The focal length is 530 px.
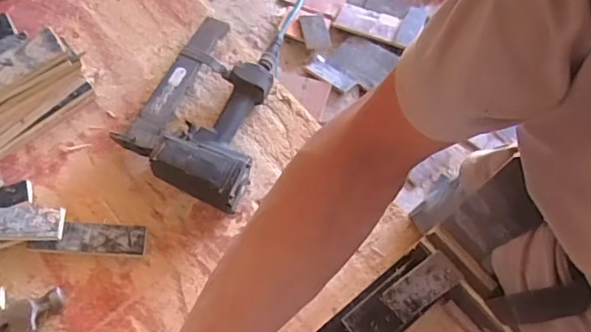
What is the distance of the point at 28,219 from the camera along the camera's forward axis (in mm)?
760

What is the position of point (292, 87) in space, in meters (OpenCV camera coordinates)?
(-0.010, -0.252, 1.705)

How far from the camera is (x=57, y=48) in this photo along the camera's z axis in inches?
30.89

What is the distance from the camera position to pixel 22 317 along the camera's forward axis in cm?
72.1

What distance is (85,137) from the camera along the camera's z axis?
876 millimetres

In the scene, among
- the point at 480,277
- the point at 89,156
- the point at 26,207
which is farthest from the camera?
the point at 89,156

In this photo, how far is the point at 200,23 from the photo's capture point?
987 mm

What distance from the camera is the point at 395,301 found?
773 mm

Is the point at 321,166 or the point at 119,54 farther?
the point at 119,54

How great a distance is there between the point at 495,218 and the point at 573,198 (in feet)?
0.741

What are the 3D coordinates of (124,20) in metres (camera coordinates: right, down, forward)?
(-0.328, -0.279, 0.987)

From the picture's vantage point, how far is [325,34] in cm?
179.3

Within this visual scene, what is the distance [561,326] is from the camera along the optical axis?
0.499 meters

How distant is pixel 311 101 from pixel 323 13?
37.8 centimetres

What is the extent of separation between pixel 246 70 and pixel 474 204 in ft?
1.488

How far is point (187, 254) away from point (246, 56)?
1.309ft

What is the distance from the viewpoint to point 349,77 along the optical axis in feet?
5.666

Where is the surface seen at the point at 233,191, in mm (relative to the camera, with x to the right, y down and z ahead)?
(-93, 38, 780)

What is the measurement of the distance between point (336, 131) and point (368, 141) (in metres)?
0.026

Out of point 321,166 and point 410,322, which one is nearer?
point 321,166

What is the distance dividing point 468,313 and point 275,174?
36.0 centimetres

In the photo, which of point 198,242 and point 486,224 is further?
point 198,242

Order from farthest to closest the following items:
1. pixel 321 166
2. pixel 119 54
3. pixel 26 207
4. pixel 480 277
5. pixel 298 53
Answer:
1. pixel 298 53
2. pixel 119 54
3. pixel 26 207
4. pixel 480 277
5. pixel 321 166
